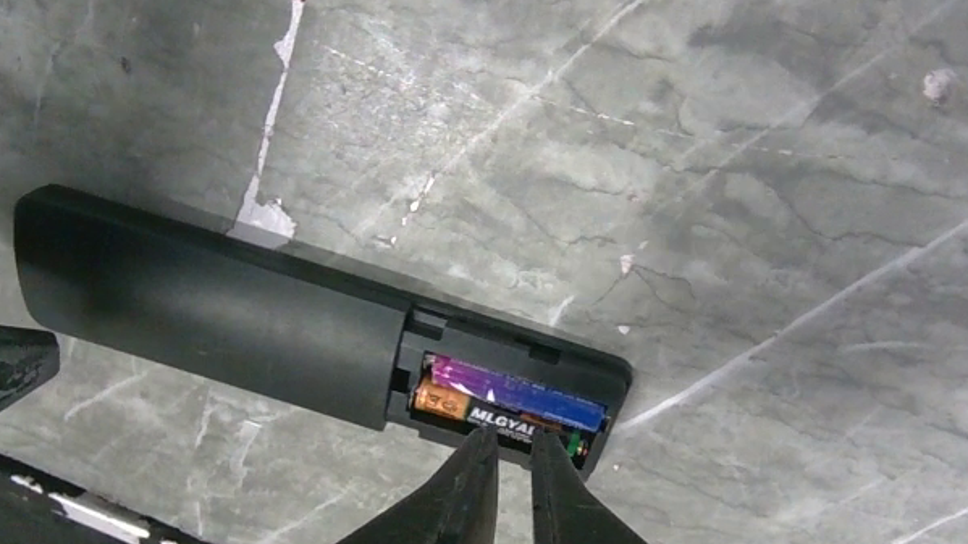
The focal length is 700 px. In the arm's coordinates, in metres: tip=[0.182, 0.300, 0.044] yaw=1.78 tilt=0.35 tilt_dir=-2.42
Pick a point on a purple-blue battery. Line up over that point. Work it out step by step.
Purple-blue battery: at (509, 391)
Where the gripper would land: (532, 383)
Error right in the picture ≈ -0.006 m
Error up in the picture ≈ -0.003 m
Picture right, in the arm's axes = (cos(yaw), sin(yaw)) = (cos(1.78), sin(1.78)) = (-0.208, 0.978)
Picture up, in the arm's axes = (-sin(yaw), cos(yaw)) = (-0.978, -0.208)
Move = error right × picture right + error up × picture up = -0.006 × (-0.208, 0.978) + (-0.003) × (-0.978, -0.208) = (0.004, -0.005) m
Goal = tip + move = (0.182, 0.300) + (0.004, -0.005) = (0.186, 0.295) m
Distance to move = √(0.004² + (-0.005)²) = 0.006 m
Lined up already (within 0.02 m)? 0.006 < 0.02, so yes
